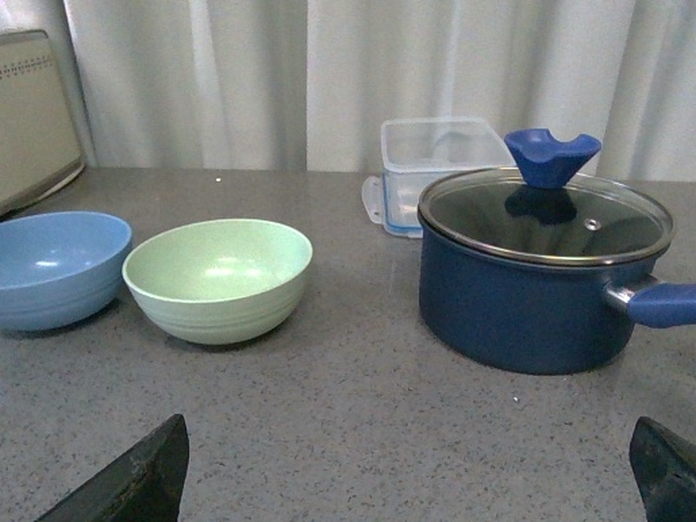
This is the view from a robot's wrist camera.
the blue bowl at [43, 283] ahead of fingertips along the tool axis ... 24.4 centimetres.
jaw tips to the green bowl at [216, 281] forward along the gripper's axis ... 32.0 centimetres.
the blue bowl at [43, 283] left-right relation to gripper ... Left.
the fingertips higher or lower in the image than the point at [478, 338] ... Lower.
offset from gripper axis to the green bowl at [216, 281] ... 12.3 centimetres left, 13.3 centimetres down.
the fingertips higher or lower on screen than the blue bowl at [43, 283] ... Lower.
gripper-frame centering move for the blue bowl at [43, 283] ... 21.8 centimetres left, 9.5 centimetres down.
